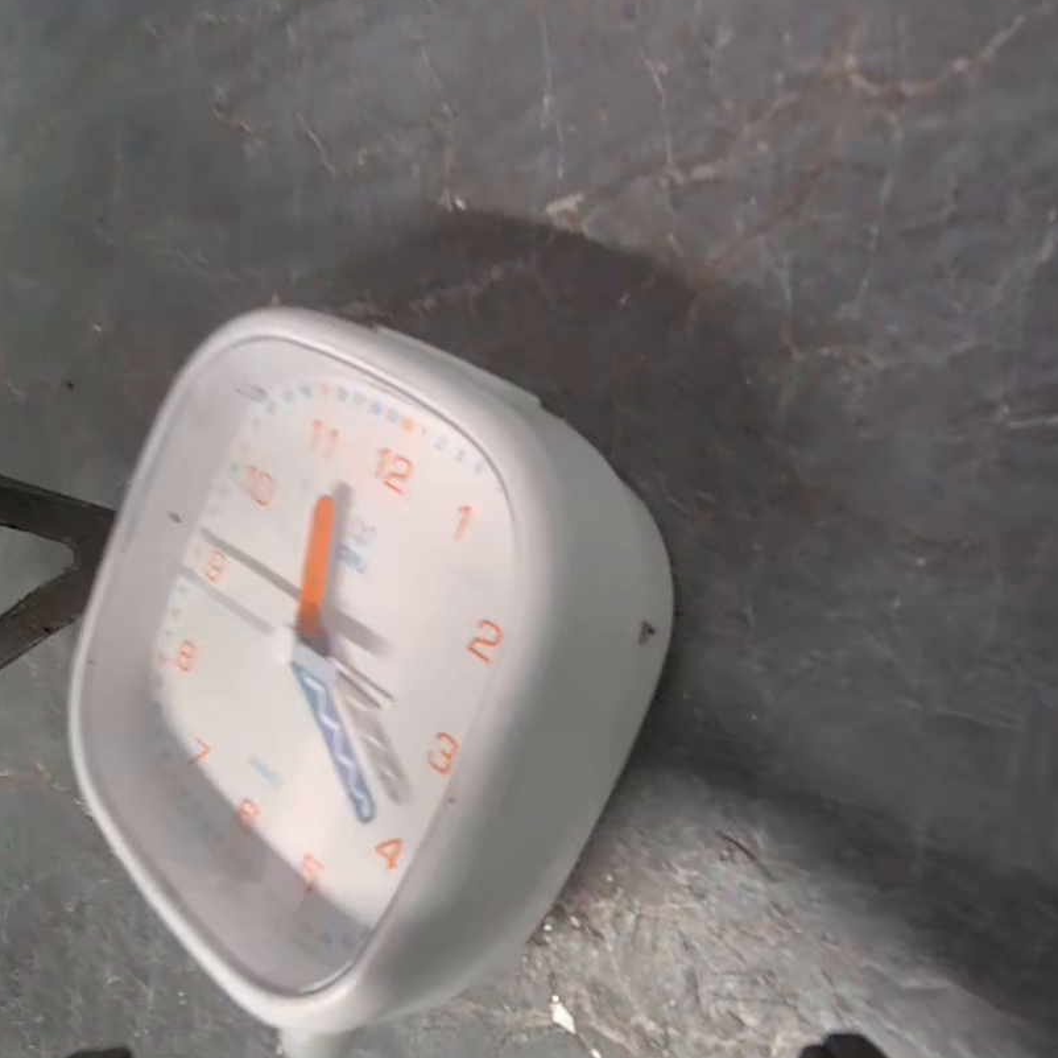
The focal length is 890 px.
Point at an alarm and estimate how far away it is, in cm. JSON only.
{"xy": [372, 633], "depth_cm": 12.8}
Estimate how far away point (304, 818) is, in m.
0.136
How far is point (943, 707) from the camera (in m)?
0.115
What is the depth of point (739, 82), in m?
0.132
